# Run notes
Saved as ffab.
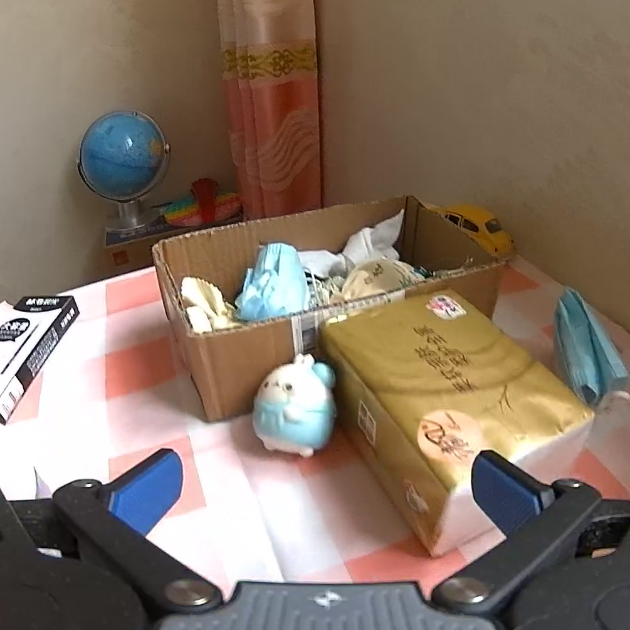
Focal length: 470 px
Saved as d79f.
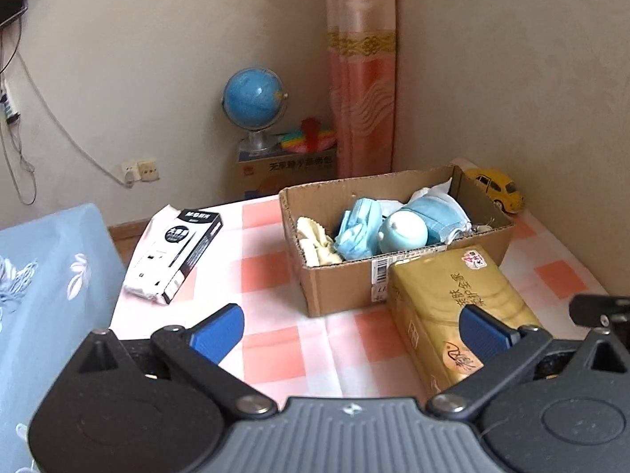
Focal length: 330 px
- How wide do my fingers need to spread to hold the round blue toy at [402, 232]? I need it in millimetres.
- 46 mm
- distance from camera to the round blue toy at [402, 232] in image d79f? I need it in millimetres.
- 294 mm
